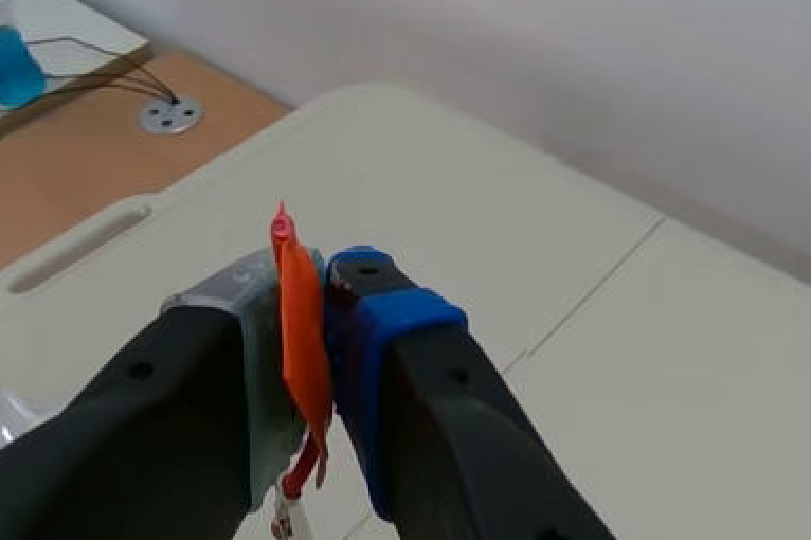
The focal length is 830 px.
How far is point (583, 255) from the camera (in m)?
0.523
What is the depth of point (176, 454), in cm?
8.8
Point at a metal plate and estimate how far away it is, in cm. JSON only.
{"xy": [164, 119], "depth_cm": 99.0}
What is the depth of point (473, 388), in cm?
9.0
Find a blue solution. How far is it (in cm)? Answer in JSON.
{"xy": [13, 77], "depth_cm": 99.1}
